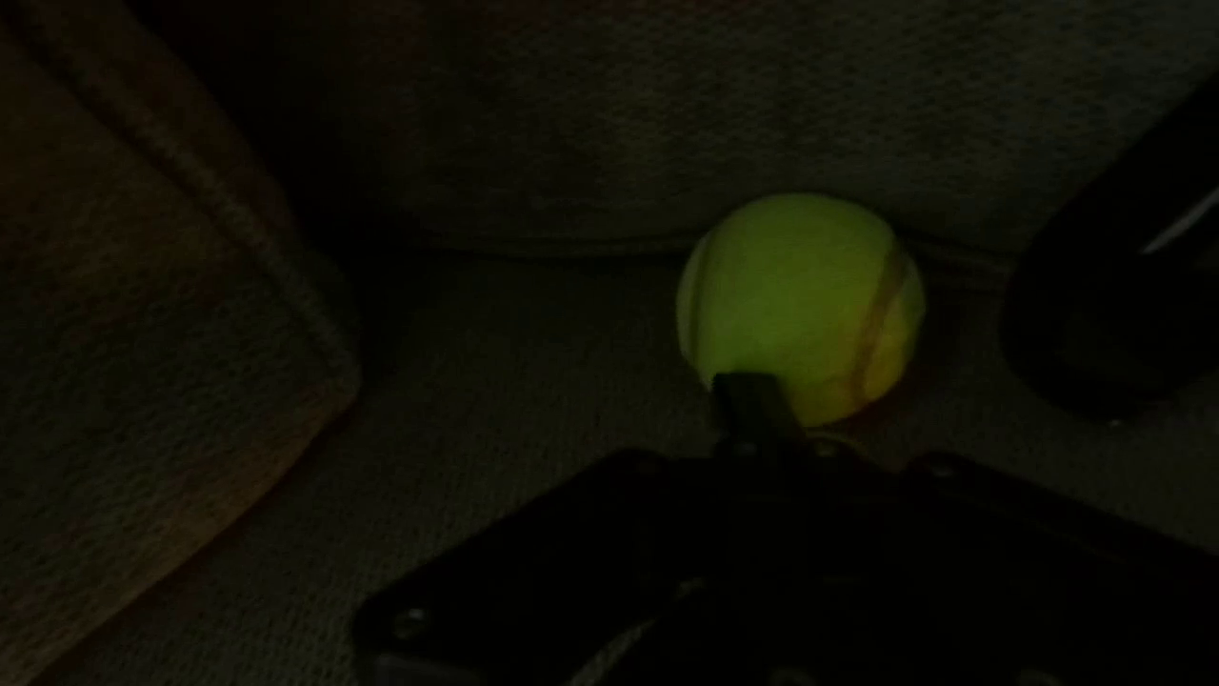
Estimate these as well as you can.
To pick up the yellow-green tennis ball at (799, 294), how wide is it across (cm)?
Something like 5.8 cm.
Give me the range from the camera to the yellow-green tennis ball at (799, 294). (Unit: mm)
Approximately 159 mm.
